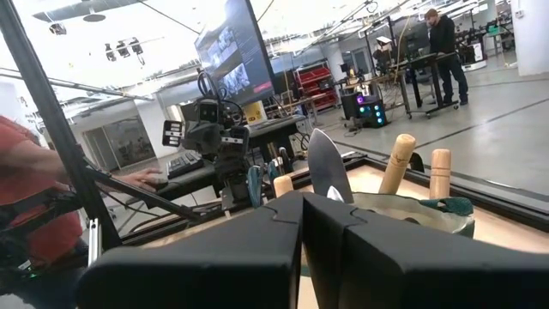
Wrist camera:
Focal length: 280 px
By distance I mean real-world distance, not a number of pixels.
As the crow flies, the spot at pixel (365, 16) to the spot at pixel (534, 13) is 8.0 ft.
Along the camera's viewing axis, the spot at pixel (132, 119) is 16.2 ft out.
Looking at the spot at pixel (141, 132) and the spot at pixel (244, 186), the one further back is the spot at pixel (141, 132).
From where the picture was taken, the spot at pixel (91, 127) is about 15.7 ft away.
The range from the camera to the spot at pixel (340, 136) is 16.0 ft.
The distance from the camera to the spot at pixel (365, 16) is 16.9 ft.
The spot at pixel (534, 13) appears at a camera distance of 13.5 ft.
